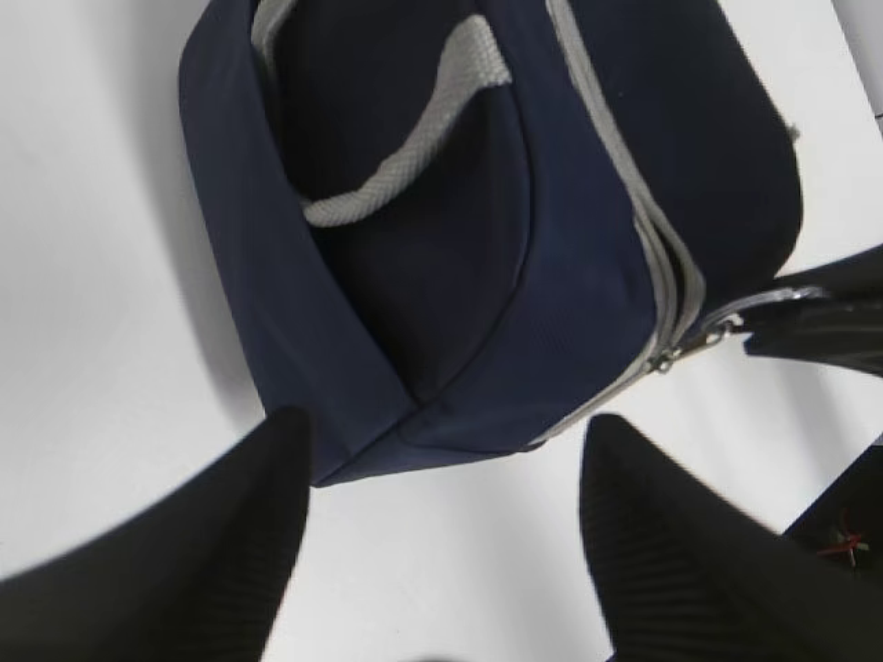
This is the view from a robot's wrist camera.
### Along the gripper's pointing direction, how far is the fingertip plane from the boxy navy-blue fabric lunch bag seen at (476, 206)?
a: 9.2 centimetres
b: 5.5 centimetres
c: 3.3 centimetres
a

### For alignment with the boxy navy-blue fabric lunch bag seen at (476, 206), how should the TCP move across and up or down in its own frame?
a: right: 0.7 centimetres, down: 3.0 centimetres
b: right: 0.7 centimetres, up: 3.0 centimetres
b

